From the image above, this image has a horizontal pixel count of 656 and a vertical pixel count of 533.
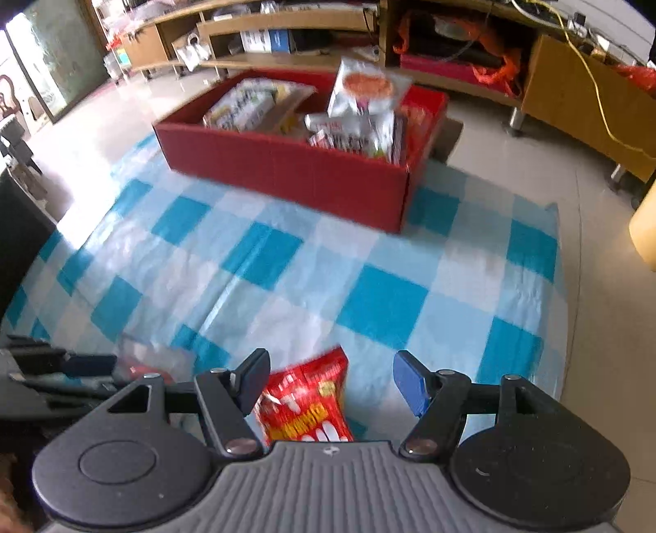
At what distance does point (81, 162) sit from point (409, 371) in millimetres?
1533

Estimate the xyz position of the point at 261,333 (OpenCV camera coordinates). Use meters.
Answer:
(-0.051, 0.036, 0.222)

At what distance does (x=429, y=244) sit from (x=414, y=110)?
0.175 metres

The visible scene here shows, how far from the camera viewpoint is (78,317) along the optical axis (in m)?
0.240

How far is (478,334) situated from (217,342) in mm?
198

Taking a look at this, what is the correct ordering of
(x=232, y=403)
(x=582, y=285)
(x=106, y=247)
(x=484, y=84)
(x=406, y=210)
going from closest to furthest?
(x=232, y=403), (x=406, y=210), (x=106, y=247), (x=582, y=285), (x=484, y=84)

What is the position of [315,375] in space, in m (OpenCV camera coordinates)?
(-0.010, 0.056, 0.186)

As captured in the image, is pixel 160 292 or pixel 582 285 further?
pixel 582 285

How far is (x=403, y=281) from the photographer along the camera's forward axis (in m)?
0.233

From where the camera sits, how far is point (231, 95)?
281 millimetres

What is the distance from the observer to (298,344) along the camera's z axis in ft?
0.711

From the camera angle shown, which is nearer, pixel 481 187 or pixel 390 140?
pixel 390 140

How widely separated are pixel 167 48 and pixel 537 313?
5.448ft

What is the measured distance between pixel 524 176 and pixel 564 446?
80.0 centimetres

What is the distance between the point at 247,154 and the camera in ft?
0.807

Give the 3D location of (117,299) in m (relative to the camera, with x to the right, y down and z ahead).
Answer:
(-0.207, 0.014, 0.245)

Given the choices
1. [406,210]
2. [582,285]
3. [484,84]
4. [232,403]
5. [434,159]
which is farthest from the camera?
[484,84]

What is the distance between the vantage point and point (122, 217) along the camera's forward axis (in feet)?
0.971

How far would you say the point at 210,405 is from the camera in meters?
0.071

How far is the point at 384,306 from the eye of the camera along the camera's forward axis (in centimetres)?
22.5

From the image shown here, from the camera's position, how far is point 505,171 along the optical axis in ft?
2.103

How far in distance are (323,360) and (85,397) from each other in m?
0.146

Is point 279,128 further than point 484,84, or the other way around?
point 484,84
